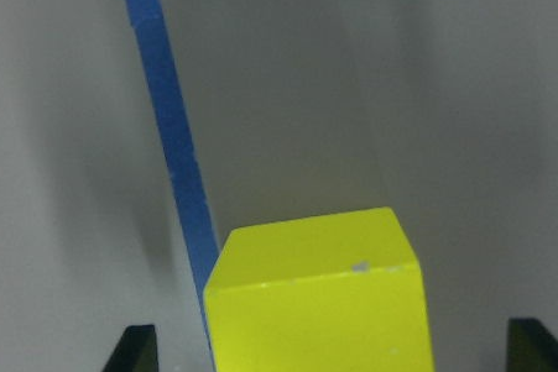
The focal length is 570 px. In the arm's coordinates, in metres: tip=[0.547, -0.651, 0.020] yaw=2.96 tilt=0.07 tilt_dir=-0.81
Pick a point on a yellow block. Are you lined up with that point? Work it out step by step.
Yellow block: at (317, 326)
Where the gripper would land: (328, 335)
Error right in the picture ~ -0.003 m
Error up in the picture ~ 0.014 m
Picture right, in the arm's axes = (cos(yaw), sin(yaw)) = (cos(2.96), sin(2.96)) = (-0.984, 0.181)
Picture up, in the arm's axes = (-sin(yaw), cos(yaw)) = (-0.181, -0.984)
Move = error right * picture right + error up * picture up = -0.003 * (-0.984, 0.181) + 0.014 * (-0.181, -0.984) = (0.000, -0.014) m
Target = tip + move = (0.547, -0.651) + (0.000, -0.014) = (0.547, -0.665) m
Length of the move = sqrt(0.000**2 + (-0.014)**2) = 0.014 m
Lined up (within 0.02 m)? 0.014 < 0.02, so yes
